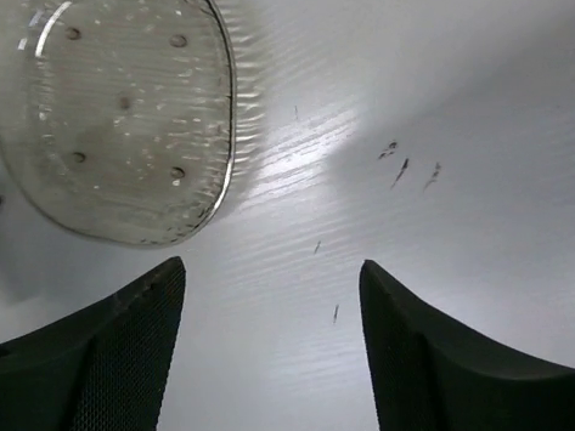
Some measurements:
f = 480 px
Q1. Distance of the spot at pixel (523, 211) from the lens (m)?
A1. 0.202

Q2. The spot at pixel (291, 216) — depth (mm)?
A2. 236

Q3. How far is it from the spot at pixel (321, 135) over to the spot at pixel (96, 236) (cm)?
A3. 14.8

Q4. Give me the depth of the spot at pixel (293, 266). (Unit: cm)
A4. 24.3

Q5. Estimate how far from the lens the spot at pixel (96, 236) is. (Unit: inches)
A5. 10.9

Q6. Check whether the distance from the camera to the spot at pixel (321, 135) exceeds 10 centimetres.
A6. Yes

